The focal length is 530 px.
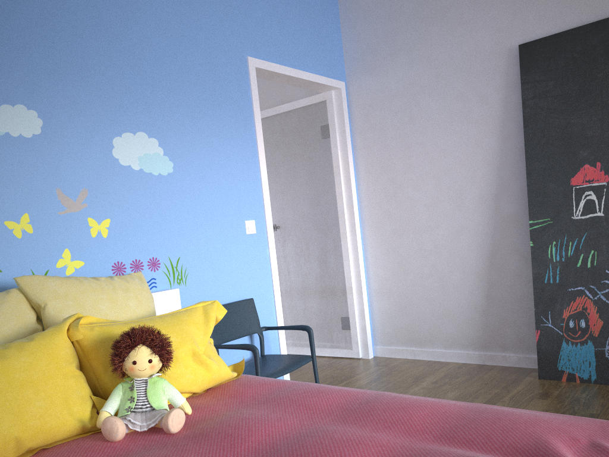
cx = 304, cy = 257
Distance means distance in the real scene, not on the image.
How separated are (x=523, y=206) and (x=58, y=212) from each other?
265cm

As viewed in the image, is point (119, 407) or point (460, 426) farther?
point (119, 407)

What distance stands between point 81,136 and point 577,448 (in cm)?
224

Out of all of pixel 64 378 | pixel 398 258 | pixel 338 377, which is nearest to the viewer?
pixel 64 378

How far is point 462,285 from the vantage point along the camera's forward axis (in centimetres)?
362

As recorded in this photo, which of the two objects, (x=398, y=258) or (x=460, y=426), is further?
(x=398, y=258)

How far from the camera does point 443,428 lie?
1.39 metres

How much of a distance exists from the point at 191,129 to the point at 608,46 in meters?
2.33

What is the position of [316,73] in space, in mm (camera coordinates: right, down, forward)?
(87, -1314, 3762)

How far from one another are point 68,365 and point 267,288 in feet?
5.59

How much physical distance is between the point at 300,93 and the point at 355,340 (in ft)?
6.74

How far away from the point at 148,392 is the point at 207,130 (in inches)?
68.4

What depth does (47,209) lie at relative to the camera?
2249 mm

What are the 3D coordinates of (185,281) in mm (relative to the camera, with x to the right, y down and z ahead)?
(-627, 125, 2782)

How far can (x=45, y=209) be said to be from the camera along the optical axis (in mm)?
2241

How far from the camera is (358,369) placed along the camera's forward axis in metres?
3.78

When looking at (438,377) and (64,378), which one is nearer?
(64,378)

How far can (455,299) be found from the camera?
3.67 m

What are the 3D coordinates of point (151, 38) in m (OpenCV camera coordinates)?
(-0.79, -1.12, 2.70)

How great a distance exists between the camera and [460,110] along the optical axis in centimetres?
351

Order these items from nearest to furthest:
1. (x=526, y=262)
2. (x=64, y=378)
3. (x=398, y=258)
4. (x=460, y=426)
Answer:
1. (x=460, y=426)
2. (x=64, y=378)
3. (x=526, y=262)
4. (x=398, y=258)

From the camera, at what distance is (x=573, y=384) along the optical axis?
299cm

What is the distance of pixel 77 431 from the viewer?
61.7 inches
